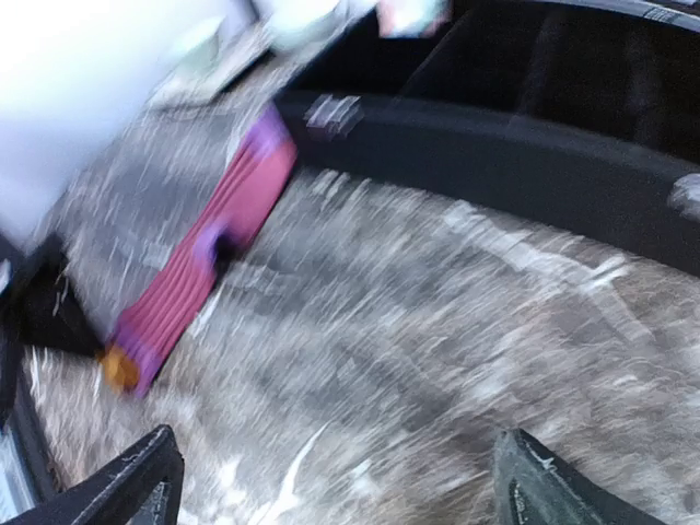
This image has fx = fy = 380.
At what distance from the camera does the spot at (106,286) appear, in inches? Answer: 12.5in
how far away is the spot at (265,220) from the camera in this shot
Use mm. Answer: 293mm
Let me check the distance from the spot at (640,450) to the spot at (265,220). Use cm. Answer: 29.4cm
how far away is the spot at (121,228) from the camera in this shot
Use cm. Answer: 36.4cm
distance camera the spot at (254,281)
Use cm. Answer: 26.1cm
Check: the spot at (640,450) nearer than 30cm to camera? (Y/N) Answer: Y
